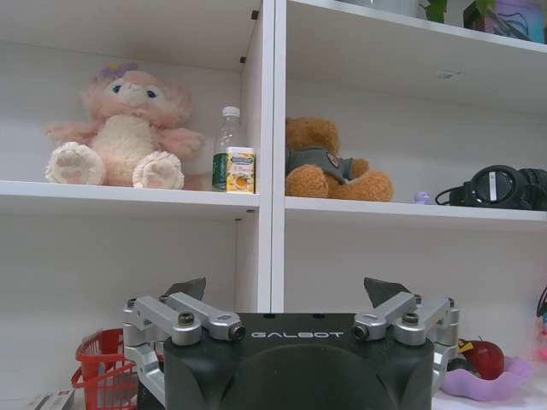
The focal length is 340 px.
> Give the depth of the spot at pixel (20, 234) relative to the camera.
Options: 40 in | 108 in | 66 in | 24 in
24 in
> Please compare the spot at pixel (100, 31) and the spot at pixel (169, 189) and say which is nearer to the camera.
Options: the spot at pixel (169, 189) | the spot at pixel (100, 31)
the spot at pixel (169, 189)
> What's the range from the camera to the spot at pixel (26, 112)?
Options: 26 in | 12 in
26 in
